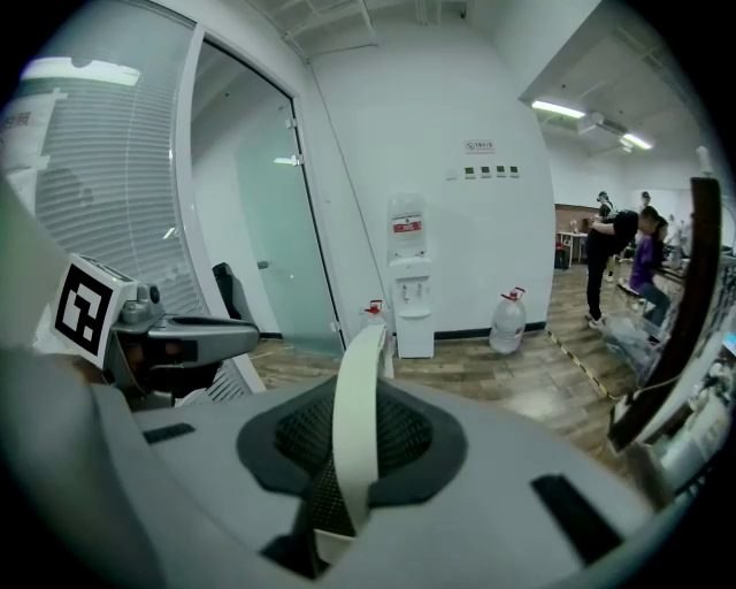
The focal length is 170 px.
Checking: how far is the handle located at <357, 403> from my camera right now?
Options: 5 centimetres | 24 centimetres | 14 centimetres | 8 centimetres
8 centimetres
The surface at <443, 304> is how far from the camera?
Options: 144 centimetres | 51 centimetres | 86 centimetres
144 centimetres
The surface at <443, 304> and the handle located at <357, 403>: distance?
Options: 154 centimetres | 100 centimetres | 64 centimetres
154 centimetres
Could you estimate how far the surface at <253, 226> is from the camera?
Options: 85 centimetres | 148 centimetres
148 centimetres
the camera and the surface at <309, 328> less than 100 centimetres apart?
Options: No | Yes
No
